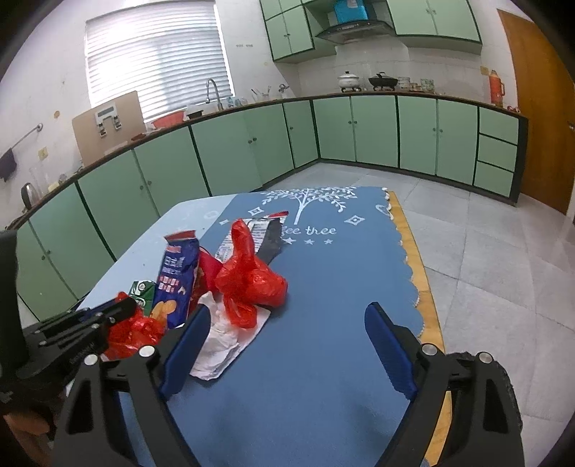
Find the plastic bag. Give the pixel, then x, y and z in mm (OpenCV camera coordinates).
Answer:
(252,280), at (-34, 34, 207)

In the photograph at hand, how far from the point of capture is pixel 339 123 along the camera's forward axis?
6.443 feet

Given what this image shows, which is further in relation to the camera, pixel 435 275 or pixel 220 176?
pixel 220 176

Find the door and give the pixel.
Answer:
(539,108)

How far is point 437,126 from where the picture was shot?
51.27 inches

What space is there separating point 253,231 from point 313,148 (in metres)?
2.28

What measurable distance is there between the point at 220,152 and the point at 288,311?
5.262 feet

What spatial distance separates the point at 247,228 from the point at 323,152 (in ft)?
7.83

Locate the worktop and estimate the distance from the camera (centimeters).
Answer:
(323, 359), 17.1 centimeters

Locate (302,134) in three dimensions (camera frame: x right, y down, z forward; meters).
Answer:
(0.150, -1.145, 2.078)

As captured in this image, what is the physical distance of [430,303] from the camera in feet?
0.66

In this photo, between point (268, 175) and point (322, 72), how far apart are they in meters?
1.70

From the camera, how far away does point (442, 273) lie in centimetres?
82.1

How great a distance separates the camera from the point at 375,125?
171.0 cm

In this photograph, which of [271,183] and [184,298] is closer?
[184,298]

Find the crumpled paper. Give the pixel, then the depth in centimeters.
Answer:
(219,345), 17.5 centimeters

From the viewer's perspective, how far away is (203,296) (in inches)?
7.51

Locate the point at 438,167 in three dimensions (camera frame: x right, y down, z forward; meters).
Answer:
(1.301, -0.676, 1.496)

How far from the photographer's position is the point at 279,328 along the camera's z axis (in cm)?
20.6

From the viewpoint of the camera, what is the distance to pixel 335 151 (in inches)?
86.57
